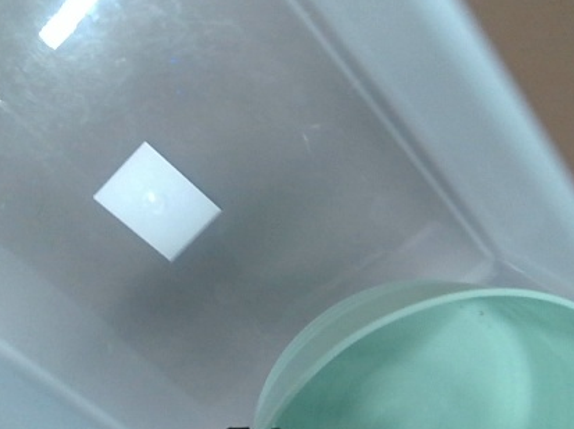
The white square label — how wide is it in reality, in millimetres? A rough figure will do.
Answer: 47 mm
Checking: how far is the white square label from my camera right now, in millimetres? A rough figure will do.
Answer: 246 mm
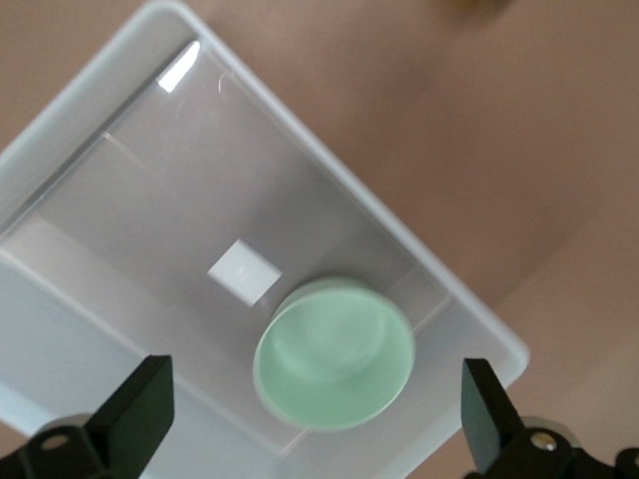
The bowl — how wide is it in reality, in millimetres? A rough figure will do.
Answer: 117 mm
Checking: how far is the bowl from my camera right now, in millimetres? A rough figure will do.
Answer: 417 mm
